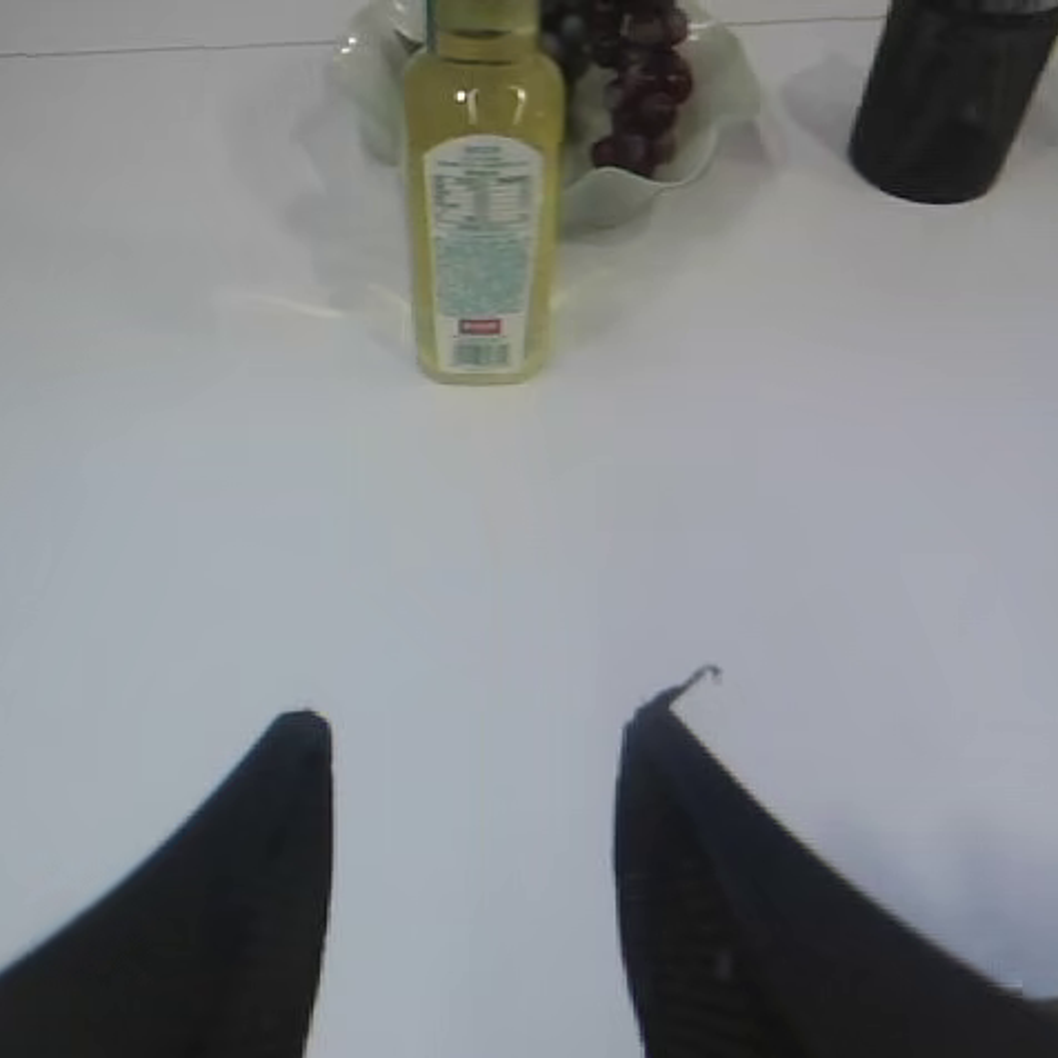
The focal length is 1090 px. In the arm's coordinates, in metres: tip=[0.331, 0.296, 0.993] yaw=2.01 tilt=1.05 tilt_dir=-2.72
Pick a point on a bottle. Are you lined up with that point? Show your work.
Bottle: pixel (481, 214)
Spot straight below the gripper: below the picture
Error right in the picture ≈ 0.008 m
Error up in the picture ≈ 0.297 m
Picture right, in the arm's axes = (cos(yaw), sin(yaw)) = (cos(2.01), sin(2.01)) = (-0.425, 0.905)
Picture up, in the arm's axes = (-sin(yaw), cos(yaw)) = (-0.905, -0.425)
Move = error right · picture right + error up · picture up = 0.008 · (-0.425, 0.905) + 0.297 · (-0.905, -0.425) = (-0.272, -0.119) m
Goal = tip + move = (0.331, 0.296) + (-0.272, -0.119) = (0.059, 0.177) m
Distance to move = √((-0.272)² + (-0.119)²) = 0.297 m
Lined up (within 0.02 m)? 0.297 ≥ 0.02, so no
